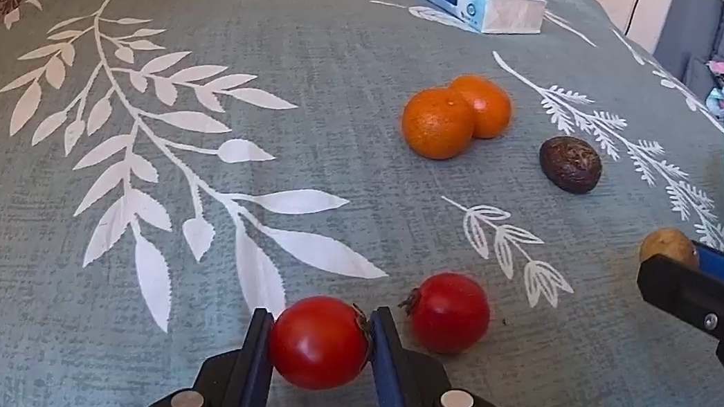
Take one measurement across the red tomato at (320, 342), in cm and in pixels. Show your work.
Actual size ~ 2.6 cm
Opposite edges: (320, 295), (320, 390)
Apparent size = 390 - 295 = 95 px
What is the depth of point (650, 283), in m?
0.119
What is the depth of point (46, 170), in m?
0.191
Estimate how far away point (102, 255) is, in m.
0.161
